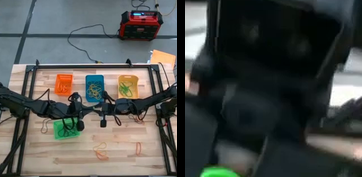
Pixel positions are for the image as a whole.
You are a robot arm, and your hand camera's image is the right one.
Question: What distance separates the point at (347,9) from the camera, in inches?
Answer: about 5.1 inches

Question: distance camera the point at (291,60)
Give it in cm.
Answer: about 14.7 centimeters

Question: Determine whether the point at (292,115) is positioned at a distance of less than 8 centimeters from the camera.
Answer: no

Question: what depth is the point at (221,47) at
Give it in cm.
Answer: about 15.1 centimeters

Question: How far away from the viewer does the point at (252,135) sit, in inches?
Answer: about 6.0 inches

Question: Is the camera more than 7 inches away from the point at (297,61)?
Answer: no

